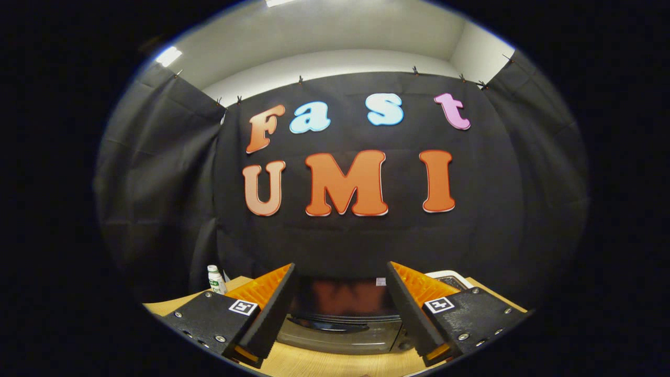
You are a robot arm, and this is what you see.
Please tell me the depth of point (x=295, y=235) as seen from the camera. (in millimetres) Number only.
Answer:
708
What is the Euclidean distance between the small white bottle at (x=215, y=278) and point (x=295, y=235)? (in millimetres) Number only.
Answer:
410
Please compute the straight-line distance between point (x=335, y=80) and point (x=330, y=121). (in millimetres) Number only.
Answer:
372
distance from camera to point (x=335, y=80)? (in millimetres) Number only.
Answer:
781
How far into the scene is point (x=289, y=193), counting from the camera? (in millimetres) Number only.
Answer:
732
